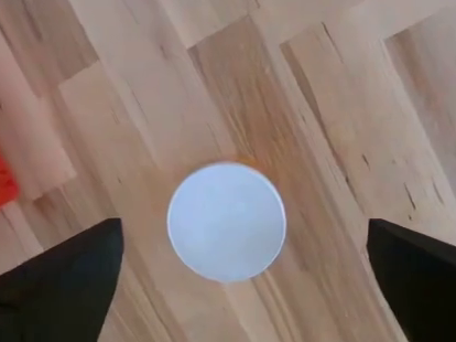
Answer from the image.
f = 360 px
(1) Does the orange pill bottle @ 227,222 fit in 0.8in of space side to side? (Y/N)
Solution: N
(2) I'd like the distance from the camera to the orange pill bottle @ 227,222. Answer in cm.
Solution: 13.2
